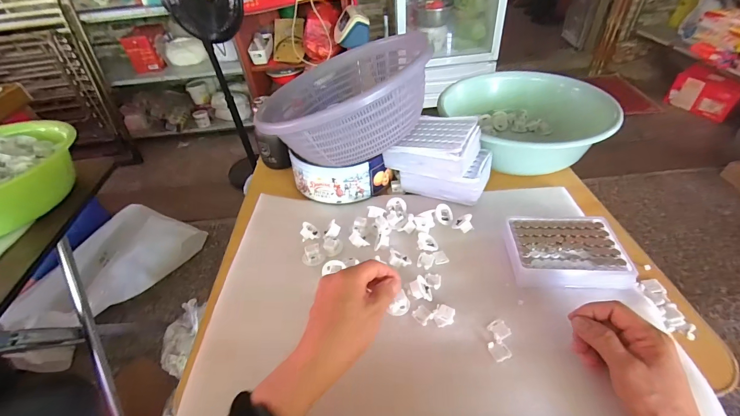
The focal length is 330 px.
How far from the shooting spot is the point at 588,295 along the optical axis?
0.412 m

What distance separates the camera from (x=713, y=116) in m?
2.003

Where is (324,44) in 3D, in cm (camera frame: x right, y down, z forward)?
(-24.9, -90.2, 182.9)

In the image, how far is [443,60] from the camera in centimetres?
217.0

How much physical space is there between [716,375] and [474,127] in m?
0.388

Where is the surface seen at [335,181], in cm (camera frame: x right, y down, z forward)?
(-5.6, -4.3, 53.5)

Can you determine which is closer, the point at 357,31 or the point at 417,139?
the point at 417,139

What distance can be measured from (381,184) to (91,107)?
2010 mm

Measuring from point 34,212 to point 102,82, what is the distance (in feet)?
5.066

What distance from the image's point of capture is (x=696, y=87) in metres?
2.057

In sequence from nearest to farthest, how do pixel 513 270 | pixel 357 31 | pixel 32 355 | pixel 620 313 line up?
pixel 620 313 < pixel 513 270 < pixel 32 355 < pixel 357 31

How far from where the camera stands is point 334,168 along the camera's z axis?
523mm

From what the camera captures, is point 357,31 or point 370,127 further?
point 357,31

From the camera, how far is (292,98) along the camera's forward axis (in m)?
0.564

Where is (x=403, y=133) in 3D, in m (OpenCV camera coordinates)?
(0.050, -0.112, 0.499)

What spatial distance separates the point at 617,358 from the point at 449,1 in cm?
223.3

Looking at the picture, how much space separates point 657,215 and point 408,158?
5.590 ft

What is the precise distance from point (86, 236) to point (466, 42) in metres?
2.195

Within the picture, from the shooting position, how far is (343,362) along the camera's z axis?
272 mm

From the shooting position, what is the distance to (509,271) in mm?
432

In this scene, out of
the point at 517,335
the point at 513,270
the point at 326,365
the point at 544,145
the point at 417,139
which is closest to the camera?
the point at 326,365

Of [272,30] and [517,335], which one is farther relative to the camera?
[272,30]

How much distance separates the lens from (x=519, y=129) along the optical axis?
2.340 ft
